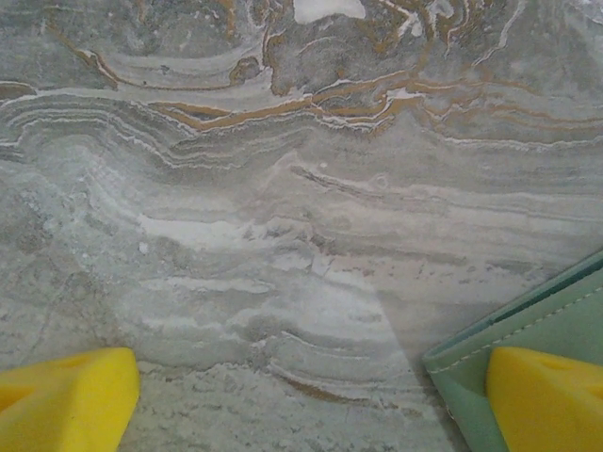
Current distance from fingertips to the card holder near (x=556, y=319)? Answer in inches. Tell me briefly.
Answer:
Around 2.6 inches to the card holder near (x=556, y=319).
